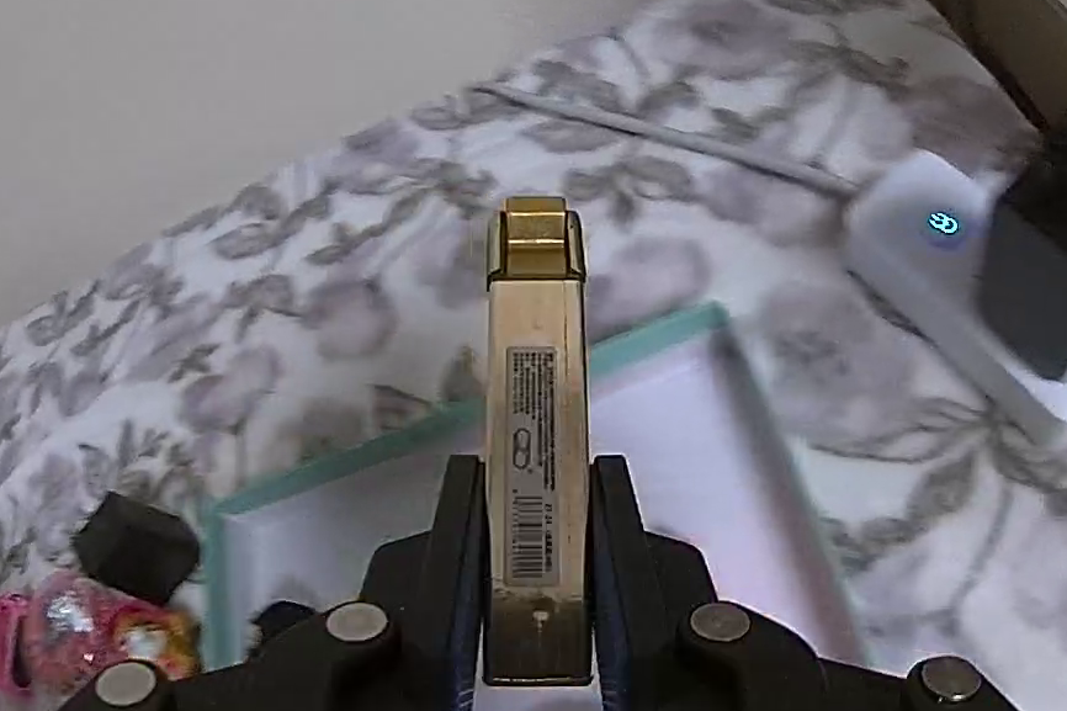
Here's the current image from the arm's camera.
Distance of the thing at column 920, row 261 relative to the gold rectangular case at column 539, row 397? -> Roughly 181 millimeters.
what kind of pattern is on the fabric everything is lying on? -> it has a floral pattern with greyish purple flowers and leaves on white.
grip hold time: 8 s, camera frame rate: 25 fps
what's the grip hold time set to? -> 8 seconds
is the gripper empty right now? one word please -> no
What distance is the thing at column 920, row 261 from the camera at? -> Roughly 234 millimeters.
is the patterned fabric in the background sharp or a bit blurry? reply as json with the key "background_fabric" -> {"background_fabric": "a bit blurry"}
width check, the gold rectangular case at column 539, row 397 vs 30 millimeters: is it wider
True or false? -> False.
